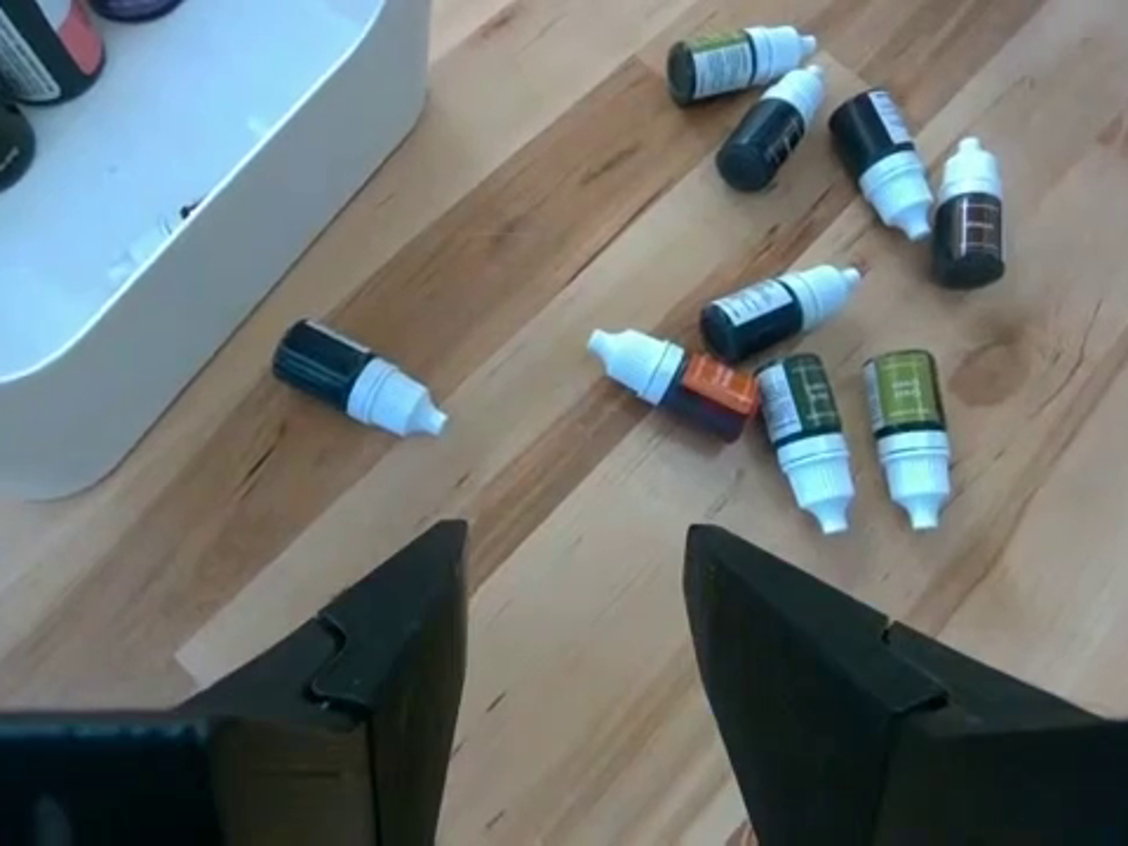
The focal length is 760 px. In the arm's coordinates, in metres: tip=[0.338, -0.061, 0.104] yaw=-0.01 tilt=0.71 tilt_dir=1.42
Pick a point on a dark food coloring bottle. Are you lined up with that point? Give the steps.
Dark food coloring bottle: at (330, 365)
Where the gripper would land if lowered vertically: (516, 631)
Error right in the picture ≈ -0.053 m
Error up in the picture ≈ 0.069 m
Picture right, in the arm's axes = (cos(yaw), sin(yaw)) = (cos(-0.01), sin(-0.01)) = (1.000, -0.010)
Picture up, in the arm's axes = (-sin(yaw), cos(yaw)) = (0.010, 1.000)
Move = error right × picture right + error up × picture up = -0.053 × (1.000, -0.010) + 0.069 × (0.010, 1.000) = (-0.052, 0.070) m
New position = tip + move = (0.338, -0.061) + (-0.052, 0.070) = (0.286, 0.009) m
Length of the move = √((-0.052)² + 0.070²) = 0.087 m
Lined up (within 0.02 m)? 0.087 ≥ 0.02, so no
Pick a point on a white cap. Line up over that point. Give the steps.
White cap: at (642, 360)
Where the gripper would land if lowered vertically: (516, 631)
Error right in the picture ≈ 0.033 m
Error up in the picture ≈ 0.071 m
Picture right, in the arm's axes = (cos(yaw), sin(yaw)) = (cos(-0.01), sin(-0.01)) = (1.000, -0.010)
Picture up, in the arm's axes = (-sin(yaw), cos(yaw)) = (0.010, 1.000)
Move = error right × picture right + error up × picture up = 0.033 × (1.000, -0.010) + 0.071 × (0.010, 1.000) = (0.034, 0.071) m
New position = tip + move = (0.338, -0.061) + (0.034, 0.071) = (0.372, 0.010) m
Length of the move = √(0.034² + 0.071²) = 0.079 m
Lined up before moving (within 0.02 m)? 0.079 ≥ 0.02, so no
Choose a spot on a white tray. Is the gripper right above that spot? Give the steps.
White tray: at (262, 78)
Where the gripper would land if lowered vertically: (516, 631)
Error right in the picture ≈ -0.084 m
Error up in the picture ≈ 0.171 m
Picture right, in the arm's axes = (cos(yaw), sin(yaw)) = (cos(-0.01), sin(-0.01)) = (1.000, -0.010)
Picture up, in the arm's axes = (-sin(yaw), cos(yaw)) = (0.010, 1.000)
Move = error right × picture right + error up × picture up = -0.084 × (1.000, -0.010) + 0.171 × (0.010, 1.000) = (-0.082, 0.172) m
New position = tip + move = (0.338, -0.061) + (-0.082, 0.172) = (0.256, 0.111) m
Length of the move = √((-0.082)² + 0.172²) = 0.191 m
Lined up (within 0.02 m)? 0.191 ≥ 0.02, so no
